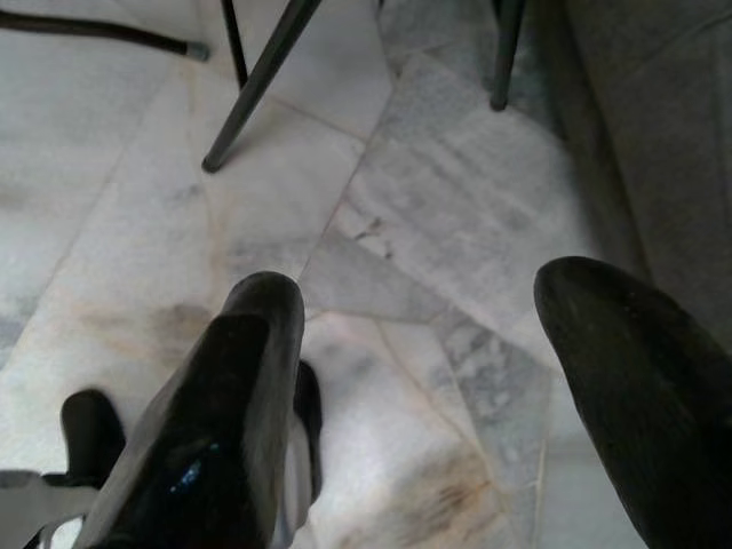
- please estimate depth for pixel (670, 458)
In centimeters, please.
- Approximately 6.3 centimeters.
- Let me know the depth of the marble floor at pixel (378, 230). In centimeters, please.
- Approximately 64.3 centimeters.
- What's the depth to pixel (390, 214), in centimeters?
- Approximately 64.5 centimeters.
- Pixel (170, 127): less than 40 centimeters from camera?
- No.
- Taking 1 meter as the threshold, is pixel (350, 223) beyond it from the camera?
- No.
